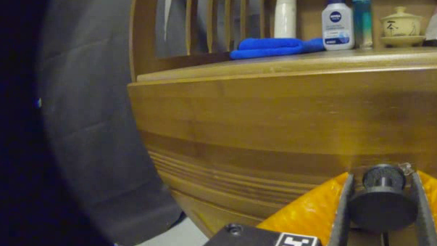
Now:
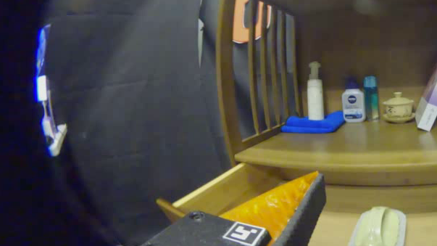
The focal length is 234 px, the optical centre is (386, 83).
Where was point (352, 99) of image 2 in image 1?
[336, 16]
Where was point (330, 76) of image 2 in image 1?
out of view
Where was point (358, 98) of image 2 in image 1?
[344, 15]
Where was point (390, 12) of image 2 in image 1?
out of view
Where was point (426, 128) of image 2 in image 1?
out of view
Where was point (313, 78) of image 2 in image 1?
out of view
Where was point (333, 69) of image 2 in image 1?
out of view
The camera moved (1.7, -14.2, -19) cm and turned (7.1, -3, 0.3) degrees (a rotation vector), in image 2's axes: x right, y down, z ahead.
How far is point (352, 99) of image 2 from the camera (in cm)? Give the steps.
In image 1: (336, 16)
Lens distortion: too large to triangulate
Estimated depth ~ 64.3 cm
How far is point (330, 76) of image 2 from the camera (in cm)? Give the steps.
In image 1: out of view, so can't triangulate
Estimated depth ~ 68.9 cm
